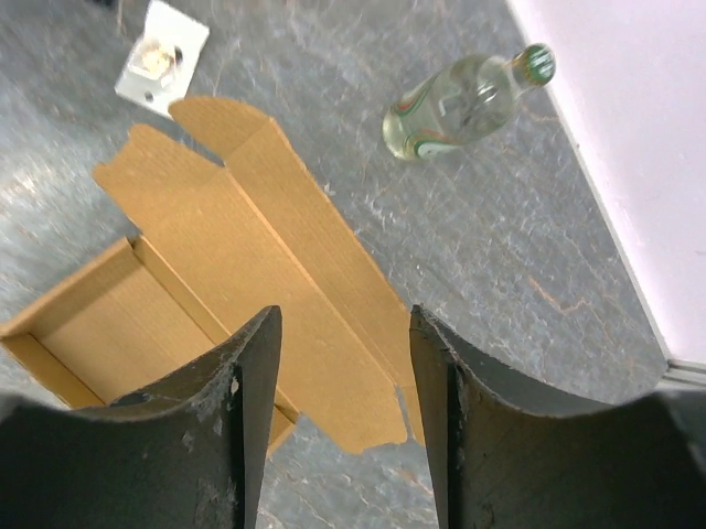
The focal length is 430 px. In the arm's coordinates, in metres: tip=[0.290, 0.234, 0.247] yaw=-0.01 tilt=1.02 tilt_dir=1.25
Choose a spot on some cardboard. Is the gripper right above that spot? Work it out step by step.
Cardboard: pixel (244, 236)
Going straight down, the gripper lands at: (239, 307)
Gap right in the image ≈ -0.006 m
Gap up in the image ≈ 0.043 m
Image right, in the arm's axes = (cos(yaw), sin(yaw)) = (cos(-0.01), sin(-0.01)) = (1.000, -0.010)
Image up, in the arm's axes = (-sin(yaw), cos(yaw)) = (0.010, 1.000)
Move = gap right * image right + gap up * image up = -0.006 * (1.000, -0.010) + 0.043 * (0.010, 1.000) = (-0.006, 0.043) m
Target = tip + move = (0.290, 0.234) + (-0.006, 0.043) = (0.284, 0.277) m
Distance to move = sqrt((-0.006)^2 + 0.043^2) = 0.043 m
Lined up (within 0.02 m)? 0.043 >= 0.02, so no
